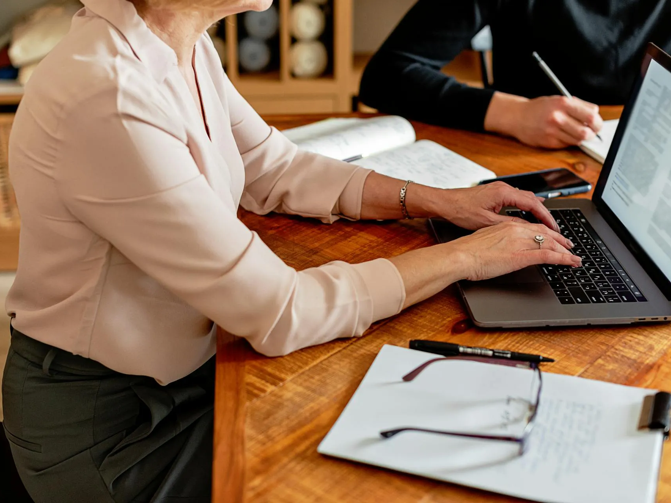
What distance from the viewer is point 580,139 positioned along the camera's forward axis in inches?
58.6

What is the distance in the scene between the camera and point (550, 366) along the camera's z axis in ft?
2.83

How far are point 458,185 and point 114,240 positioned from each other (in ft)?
2.24

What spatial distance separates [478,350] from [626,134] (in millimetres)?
518

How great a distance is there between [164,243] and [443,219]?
0.55m

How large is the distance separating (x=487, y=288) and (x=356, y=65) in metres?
1.99

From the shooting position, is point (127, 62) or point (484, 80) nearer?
point (127, 62)

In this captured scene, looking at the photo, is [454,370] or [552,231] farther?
[552,231]

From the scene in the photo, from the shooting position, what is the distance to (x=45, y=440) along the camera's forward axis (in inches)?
39.9

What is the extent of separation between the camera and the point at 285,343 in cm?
88

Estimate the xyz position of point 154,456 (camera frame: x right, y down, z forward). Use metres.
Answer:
(-0.25, 0.28, 1.01)

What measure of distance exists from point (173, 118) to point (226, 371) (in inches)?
12.0

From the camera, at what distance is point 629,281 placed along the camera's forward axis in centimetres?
102

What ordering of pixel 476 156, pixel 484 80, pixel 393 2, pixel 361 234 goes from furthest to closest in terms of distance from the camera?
1. pixel 393 2
2. pixel 484 80
3. pixel 476 156
4. pixel 361 234

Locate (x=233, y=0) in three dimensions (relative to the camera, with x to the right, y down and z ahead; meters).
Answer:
(-0.13, -0.32, 0.93)

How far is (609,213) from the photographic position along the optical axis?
1.19 m

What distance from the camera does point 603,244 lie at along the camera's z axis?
3.66 feet

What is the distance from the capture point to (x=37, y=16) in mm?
2560

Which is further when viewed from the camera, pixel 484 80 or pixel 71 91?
pixel 484 80

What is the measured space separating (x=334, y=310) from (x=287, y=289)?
6cm

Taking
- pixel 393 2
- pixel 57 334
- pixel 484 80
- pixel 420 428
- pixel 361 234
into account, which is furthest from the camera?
pixel 393 2

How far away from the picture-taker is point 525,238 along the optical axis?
1.03 metres

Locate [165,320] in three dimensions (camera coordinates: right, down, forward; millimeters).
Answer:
(-223, 90, 963)
